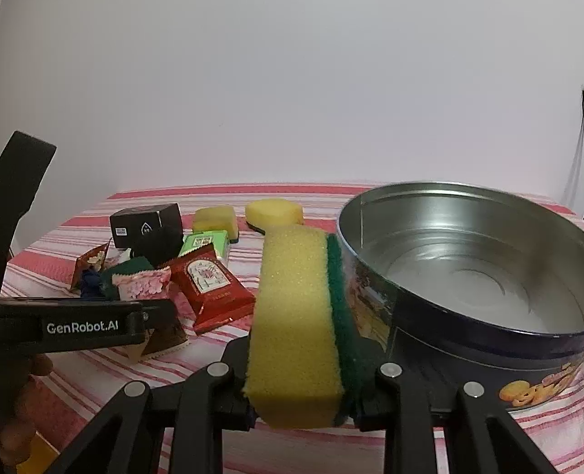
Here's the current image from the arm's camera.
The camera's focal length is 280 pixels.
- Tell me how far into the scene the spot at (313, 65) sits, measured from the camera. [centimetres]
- 44.8 centimetres
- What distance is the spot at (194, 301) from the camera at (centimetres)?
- 21.9 centimetres
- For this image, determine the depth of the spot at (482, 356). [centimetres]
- 9.5 centimetres
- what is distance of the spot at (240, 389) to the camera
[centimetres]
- 7.4 centimetres
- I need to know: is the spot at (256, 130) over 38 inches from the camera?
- no
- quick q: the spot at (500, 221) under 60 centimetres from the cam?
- yes
